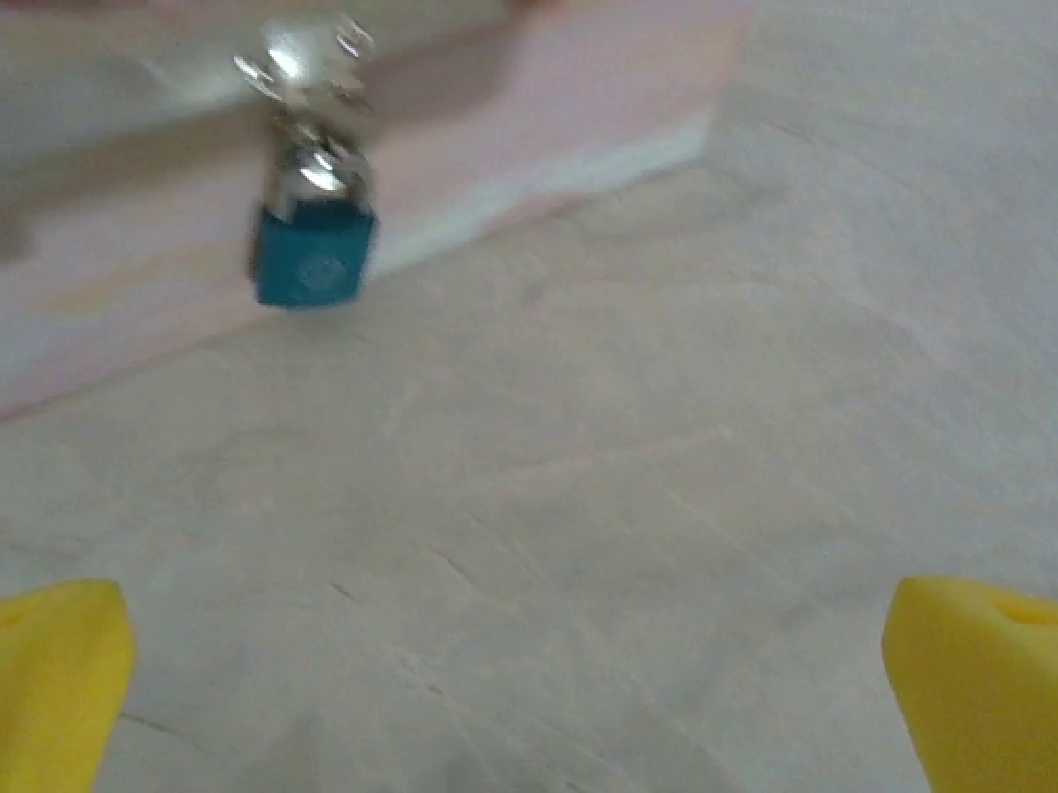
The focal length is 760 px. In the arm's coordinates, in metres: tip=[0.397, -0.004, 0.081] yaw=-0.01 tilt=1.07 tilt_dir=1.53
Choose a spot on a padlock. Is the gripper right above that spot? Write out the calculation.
Padlock: at (317, 223)
Where the gripper would land: (488, 710)
Error right in the picture: about -0.038 m
Error up in the picture: about 0.089 m
Picture right, in the arm's axes = (cos(yaw), sin(yaw)) = (cos(-0.01), sin(-0.01)) = (1.000, -0.010)
Picture up, in the arm's axes = (-sin(yaw), cos(yaw)) = (0.010, 1.000)
Move = error right * picture right + error up * picture up = -0.038 * (1.000, -0.010) + 0.089 * (0.010, 1.000) = (-0.037, 0.089) m
New position = tip + move = (0.397, -0.004) + (-0.037, 0.089) = (0.360, 0.085) m
Distance to move = sqrt((-0.037)^2 + 0.089^2) = 0.096 m
Lined up (within 0.02 m)? 0.096 >= 0.02, so no
